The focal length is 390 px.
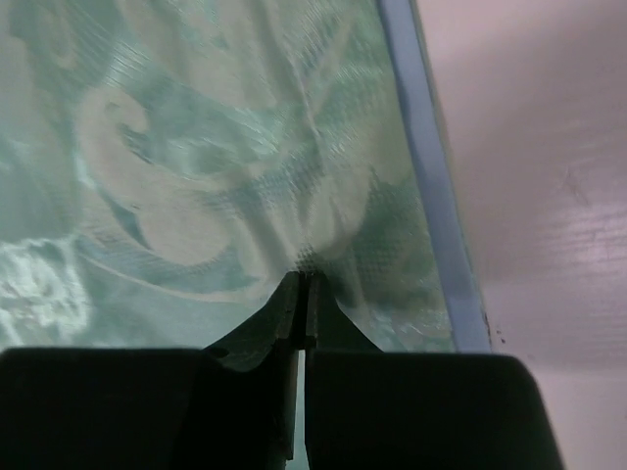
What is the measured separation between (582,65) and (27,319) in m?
0.265

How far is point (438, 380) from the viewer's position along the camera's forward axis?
0.104 feet

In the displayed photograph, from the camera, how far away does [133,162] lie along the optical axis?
140 mm

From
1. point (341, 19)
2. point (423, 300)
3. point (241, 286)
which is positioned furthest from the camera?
point (241, 286)

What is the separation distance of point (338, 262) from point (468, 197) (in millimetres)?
46

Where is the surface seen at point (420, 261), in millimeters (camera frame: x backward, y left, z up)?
(-121, -31, -9)

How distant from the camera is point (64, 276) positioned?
183 mm

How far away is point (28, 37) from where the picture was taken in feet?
0.462

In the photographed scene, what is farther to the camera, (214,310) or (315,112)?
(214,310)

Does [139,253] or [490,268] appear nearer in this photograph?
[490,268]

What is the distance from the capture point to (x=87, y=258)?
0.171 meters

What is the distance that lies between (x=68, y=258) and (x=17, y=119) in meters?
0.062

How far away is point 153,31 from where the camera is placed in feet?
0.395

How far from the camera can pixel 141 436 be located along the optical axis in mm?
29

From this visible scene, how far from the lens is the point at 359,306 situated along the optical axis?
0.437 feet

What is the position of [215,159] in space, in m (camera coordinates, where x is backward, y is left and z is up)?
(-0.128, 0.036, 0.024)

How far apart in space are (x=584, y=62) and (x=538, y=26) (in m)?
0.014

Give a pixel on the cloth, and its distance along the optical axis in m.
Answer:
(196, 147), 0.128 m
